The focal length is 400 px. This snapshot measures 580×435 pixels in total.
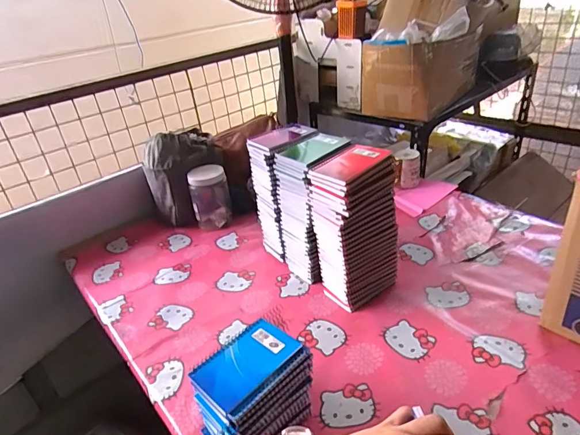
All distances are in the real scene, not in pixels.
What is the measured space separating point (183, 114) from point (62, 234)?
472mm

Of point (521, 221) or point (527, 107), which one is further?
point (527, 107)

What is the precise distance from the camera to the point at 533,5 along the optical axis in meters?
1.536

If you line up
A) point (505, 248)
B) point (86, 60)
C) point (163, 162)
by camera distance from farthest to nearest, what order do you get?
point (86, 60)
point (163, 162)
point (505, 248)

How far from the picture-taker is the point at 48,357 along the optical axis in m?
1.053

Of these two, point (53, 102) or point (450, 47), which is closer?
point (53, 102)

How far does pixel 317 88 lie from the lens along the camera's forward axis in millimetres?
1401

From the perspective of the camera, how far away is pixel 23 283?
1012 mm

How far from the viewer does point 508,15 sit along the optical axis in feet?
5.042

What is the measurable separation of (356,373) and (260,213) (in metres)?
0.425

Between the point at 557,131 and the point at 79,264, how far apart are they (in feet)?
5.977

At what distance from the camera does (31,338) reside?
3.378 feet

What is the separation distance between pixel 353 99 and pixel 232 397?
1077 mm

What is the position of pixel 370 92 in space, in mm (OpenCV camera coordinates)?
(250, -385, 1246)

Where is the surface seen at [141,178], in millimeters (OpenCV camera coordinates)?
(-417, -109, 1136)

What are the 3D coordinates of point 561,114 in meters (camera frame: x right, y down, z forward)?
(1.100, -0.419, 1.637)

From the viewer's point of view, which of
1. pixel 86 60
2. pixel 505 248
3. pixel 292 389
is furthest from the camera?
pixel 86 60

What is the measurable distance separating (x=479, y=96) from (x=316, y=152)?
791 millimetres

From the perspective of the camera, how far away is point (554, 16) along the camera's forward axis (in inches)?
59.95

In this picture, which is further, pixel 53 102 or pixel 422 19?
pixel 422 19

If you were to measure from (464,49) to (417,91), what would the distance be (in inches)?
8.81

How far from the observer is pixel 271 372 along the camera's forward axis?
512 millimetres

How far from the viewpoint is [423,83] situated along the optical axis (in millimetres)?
1111
